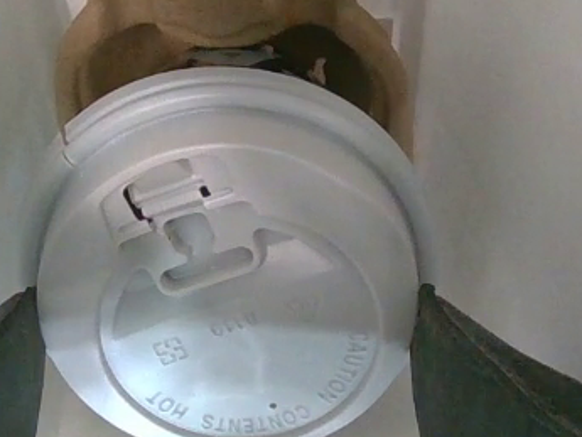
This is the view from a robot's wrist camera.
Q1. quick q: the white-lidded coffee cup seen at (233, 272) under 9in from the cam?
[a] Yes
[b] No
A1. [a] Yes

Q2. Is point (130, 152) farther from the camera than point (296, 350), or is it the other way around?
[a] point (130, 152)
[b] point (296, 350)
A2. [b] point (296, 350)

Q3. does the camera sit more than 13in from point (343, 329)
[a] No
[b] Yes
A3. [a] No

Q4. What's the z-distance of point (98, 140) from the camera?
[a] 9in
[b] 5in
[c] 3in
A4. [b] 5in

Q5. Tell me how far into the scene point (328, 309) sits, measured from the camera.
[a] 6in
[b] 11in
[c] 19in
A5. [a] 6in

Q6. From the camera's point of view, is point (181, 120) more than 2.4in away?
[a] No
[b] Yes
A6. [b] Yes

